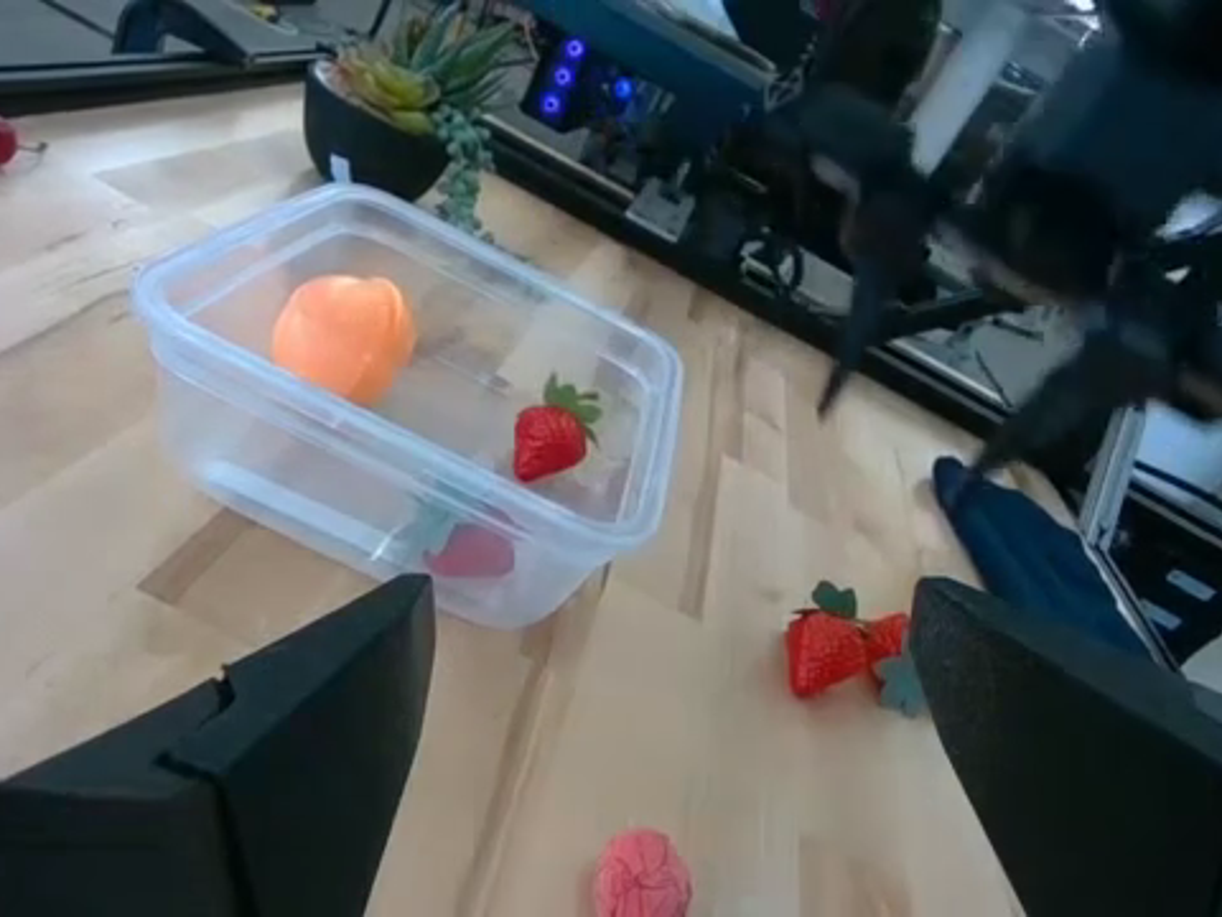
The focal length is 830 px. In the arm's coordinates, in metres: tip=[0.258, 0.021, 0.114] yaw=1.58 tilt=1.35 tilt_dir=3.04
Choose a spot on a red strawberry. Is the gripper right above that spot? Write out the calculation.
Red strawberry: pixel (551, 436)
Spot straight below the gripper: below the picture
Gap right in the picture ≈ 0.015 m
Gap up in the picture ≈ 0.201 m
Picture right, in the arm's axes = (cos(yaw), sin(yaw)) = (cos(1.58), sin(1.58)) = (-0.009, 1.000)
Picture up, in the arm's axes = (-sin(yaw), cos(yaw)) = (-1.000, -0.009)
Move = gap right × picture right + gap up × picture up = 0.015 × (-0.009, 1.000) + 0.201 × (-1.000, -0.009) = (-0.201, 0.013) m
New position = tip + move = (0.258, 0.021) + (-0.201, 0.013) = (0.057, 0.034) m
Length of the move = √((-0.201)² + 0.013²) = 0.201 m
Lined up (within 0.02 m)? 0.201 ≥ 0.02, so no
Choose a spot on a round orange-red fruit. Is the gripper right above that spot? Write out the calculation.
Round orange-red fruit: pixel (342, 334)
Spot straight below the gripper: below the picture
Gap right in the picture ≈ -0.074 m
Gap up in the picture ≈ 0.209 m
Picture right, in the arm's axes = (cos(yaw), sin(yaw)) = (cos(1.58), sin(1.58)) = (-0.009, 1.000)
Picture up, in the arm's axes = (-sin(yaw), cos(yaw)) = (-1.000, -0.009)
Move = gap right × picture right + gap up × picture up = -0.074 × (-0.009, 1.000) + 0.209 × (-1.000, -0.009) = (-0.208, -0.076) m
New position = tip + move = (0.258, 0.021) + (-0.208, -0.076) = (0.050, -0.055) m
Length of the move = √((-0.208)² + (-0.076)²) = 0.221 m
Lined up (within 0.02 m)? 0.221 ≥ 0.02, so no
